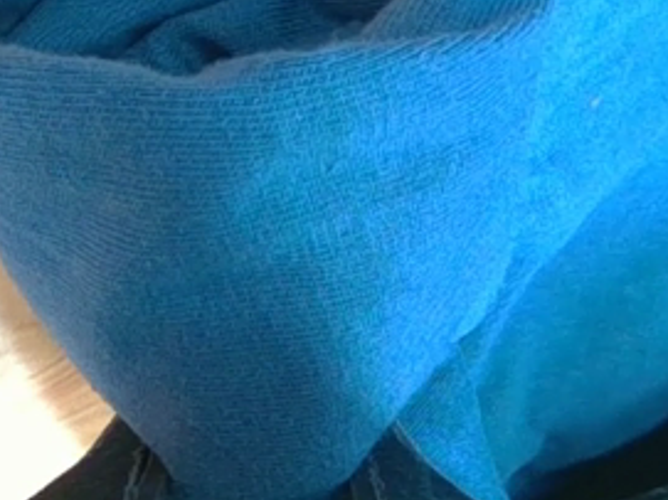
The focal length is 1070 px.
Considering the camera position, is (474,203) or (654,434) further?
(654,434)

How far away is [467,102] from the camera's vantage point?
0.107 m

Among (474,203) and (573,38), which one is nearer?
(474,203)

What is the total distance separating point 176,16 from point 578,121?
75 mm

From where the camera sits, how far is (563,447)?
215mm

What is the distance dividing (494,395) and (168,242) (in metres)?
0.114

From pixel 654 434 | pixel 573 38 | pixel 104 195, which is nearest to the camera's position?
pixel 104 195

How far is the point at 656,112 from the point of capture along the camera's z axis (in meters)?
0.182

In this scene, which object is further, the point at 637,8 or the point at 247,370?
the point at 637,8

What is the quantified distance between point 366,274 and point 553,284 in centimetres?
9.5

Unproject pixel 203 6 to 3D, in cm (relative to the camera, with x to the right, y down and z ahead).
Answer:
(-1.5, -2.8, 12.3)

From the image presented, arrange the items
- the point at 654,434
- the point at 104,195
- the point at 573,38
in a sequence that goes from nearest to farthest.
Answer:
the point at 104,195
the point at 573,38
the point at 654,434

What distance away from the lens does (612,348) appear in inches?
8.19

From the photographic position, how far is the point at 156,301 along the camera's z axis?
0.100 meters

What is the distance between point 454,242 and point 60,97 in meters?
0.042

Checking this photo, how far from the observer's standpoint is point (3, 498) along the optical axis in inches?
6.38

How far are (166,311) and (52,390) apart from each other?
63mm

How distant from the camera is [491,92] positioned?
0.356 ft

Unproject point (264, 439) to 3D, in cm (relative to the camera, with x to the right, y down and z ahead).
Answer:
(-0.7, 1.9, 10.8)

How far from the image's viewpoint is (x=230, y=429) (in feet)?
0.350

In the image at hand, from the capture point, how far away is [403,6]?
11.2 cm

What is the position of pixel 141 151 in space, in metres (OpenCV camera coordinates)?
(-0.017, -0.009, 0.095)

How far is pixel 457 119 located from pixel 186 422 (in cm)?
4.1
